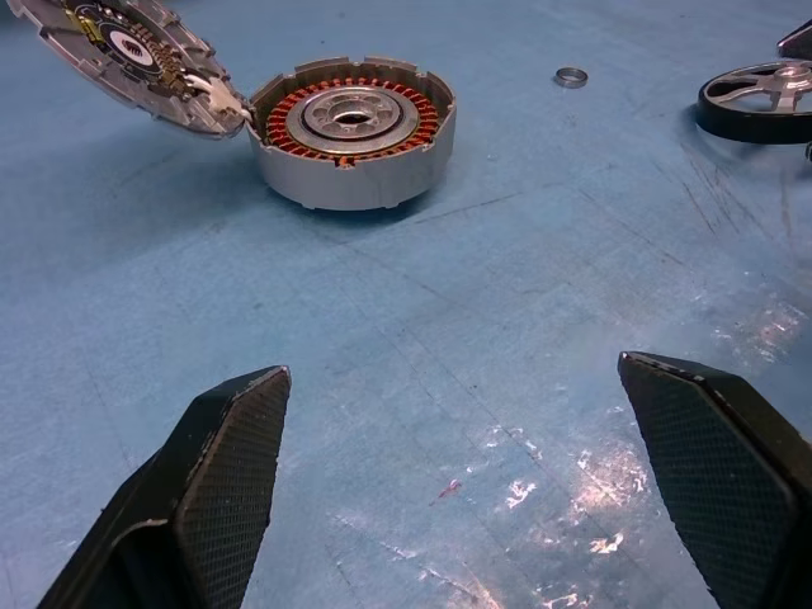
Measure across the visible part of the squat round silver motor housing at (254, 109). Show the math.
Physical size: about 14.7 cm
Opposite edges: (70, 64), (448, 158)
Size in the image = sqrt((448 - 70)^2 + (158 - 64)^2) = 390 px
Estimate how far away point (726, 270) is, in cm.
22.4
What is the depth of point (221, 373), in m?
0.18
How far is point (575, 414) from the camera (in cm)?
17.6
